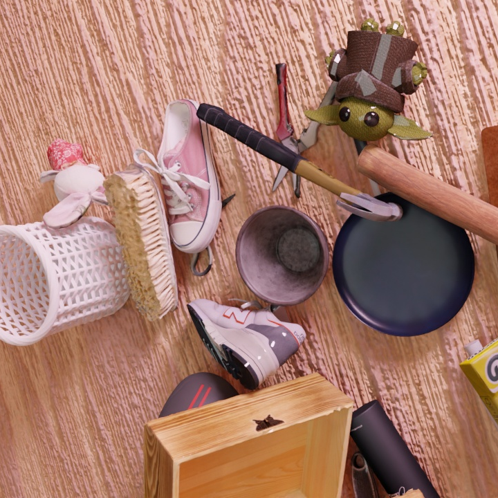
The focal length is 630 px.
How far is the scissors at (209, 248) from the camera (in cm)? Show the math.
Opposite edges: (224, 198), (198, 276)
Actual span across the view ≈ 13.2 cm
Span in the image = √((224 - 198)² + (276 - 198)²) = 82 px
Depth = focal length · actual span / span in the image = 630 · 13.2 / 82 = 101.4 cm
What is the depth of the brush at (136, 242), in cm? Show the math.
Opposite edges: (126, 169), (164, 315)
Actual span across the view ≈ 23.7 cm
Span in the image = √((164 - 126)² + (315 - 169)²) = 151 px
Depth = focal length · actual span / span in the image = 630 · 23.7 / 151 = 98.9 cm
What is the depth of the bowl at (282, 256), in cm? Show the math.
Opposite edges: (282, 205), (282, 306)
Actual span across the view ≈ 14.7 cm
Span in the image = 306 - 205 = 101 px
Depth = focal length · actual span / span in the image = 630 · 14.7 / 101 = 91.7 cm
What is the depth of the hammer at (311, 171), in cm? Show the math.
Opposite edges: (196, 112), (395, 220)
Actual span across the view ≈ 31.3 cm
Span in the image = √((395 - 196)² + (220 - 112)²) = 226 px
Depth = focal length · actual span / span in the image = 630 · 31.3 / 226 = 87.3 cm
